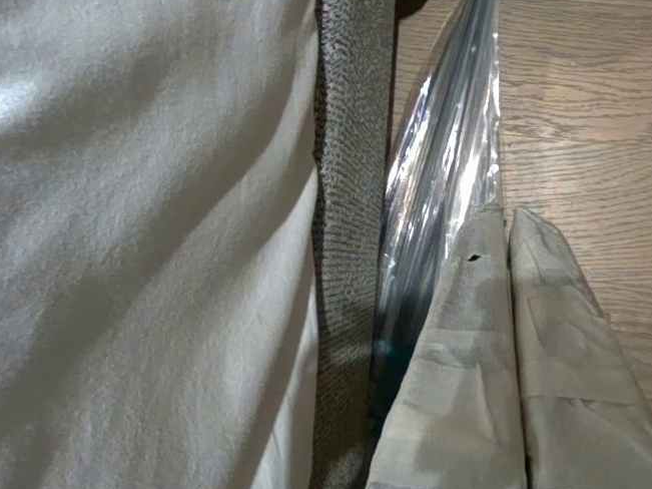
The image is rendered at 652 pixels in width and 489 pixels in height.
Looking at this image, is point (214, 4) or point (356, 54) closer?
point (214, 4)

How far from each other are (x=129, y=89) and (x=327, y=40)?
0.550ft

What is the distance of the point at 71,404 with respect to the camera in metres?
0.139

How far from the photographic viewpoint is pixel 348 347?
1.284ft

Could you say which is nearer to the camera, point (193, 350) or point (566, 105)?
point (193, 350)

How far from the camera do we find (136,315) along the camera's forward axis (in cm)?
15.9

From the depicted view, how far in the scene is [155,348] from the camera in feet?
0.549

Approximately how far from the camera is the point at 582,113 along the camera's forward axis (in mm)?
581

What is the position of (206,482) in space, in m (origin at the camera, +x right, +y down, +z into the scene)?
(-0.033, 0.067, 0.189)

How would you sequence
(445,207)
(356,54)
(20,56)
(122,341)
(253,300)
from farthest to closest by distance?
(445,207) > (356,54) > (253,300) > (122,341) > (20,56)

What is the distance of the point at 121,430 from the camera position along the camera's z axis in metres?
0.155

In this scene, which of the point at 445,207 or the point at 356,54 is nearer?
the point at 356,54

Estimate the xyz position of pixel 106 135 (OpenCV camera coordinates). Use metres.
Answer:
(-0.043, -0.022, 0.142)

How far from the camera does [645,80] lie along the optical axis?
0.568 m

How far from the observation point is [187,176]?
174mm

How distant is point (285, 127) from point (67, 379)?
0.119 m

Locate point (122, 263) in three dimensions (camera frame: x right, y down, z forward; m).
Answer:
(-0.043, 0.004, 0.152)

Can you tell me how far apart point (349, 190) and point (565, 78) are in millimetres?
340

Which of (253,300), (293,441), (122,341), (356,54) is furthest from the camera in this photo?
(356,54)

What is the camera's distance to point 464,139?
23.00 inches

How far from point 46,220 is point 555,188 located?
53.1cm

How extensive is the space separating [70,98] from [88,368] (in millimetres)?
54

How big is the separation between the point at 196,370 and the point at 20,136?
3.37 inches
